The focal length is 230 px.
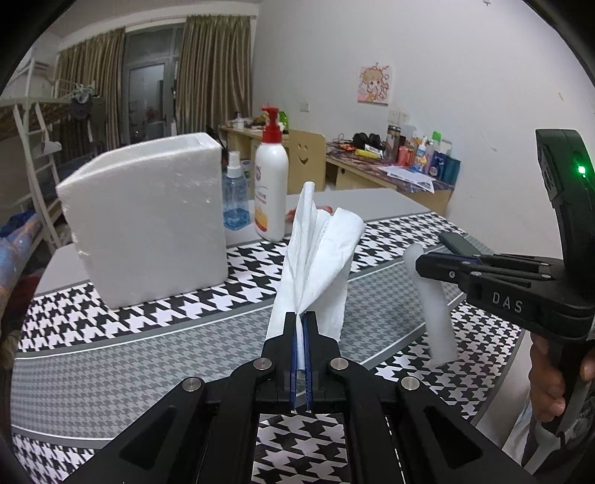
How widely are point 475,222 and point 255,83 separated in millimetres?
3403

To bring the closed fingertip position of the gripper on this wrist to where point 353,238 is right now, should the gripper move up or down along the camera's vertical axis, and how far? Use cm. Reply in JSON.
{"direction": "up", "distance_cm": 4.9}

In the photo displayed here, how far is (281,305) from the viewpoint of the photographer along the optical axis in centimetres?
12.7

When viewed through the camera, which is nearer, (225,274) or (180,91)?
(225,274)

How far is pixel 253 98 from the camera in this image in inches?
111.48

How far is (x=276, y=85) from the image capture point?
2.206 metres

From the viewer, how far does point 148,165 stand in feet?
0.508

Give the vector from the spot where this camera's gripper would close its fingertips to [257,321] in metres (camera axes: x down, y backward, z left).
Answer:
(0.030, -0.102, 0.044)

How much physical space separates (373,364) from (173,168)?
10.22 inches

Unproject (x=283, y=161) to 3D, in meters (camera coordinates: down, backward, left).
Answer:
(-0.134, -0.292, 0.021)

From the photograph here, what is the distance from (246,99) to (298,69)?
1.455 meters

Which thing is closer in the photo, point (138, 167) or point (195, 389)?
point (195, 389)

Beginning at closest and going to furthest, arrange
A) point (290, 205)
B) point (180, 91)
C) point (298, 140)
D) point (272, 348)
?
point (272, 348)
point (290, 205)
point (298, 140)
point (180, 91)

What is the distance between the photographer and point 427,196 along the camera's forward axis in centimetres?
85.9

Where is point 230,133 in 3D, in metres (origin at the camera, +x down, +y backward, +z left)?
(-1.537, -2.395, 0.833)

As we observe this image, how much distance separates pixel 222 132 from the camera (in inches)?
109.87

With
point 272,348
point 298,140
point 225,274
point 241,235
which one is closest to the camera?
point 272,348

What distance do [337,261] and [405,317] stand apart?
16.9 centimetres

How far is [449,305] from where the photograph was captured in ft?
0.877

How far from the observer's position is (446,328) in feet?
0.549

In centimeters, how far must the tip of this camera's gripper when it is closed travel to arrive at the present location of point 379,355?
12.7

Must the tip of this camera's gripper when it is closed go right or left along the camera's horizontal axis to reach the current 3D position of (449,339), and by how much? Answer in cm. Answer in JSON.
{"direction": "right", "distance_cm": 13.5}

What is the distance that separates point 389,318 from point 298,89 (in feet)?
8.131

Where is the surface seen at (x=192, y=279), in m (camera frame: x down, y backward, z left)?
(0.023, -0.247, 0.124)

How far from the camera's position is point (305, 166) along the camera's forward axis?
3.873ft

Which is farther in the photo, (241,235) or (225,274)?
(241,235)

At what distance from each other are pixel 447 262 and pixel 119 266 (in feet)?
1.016
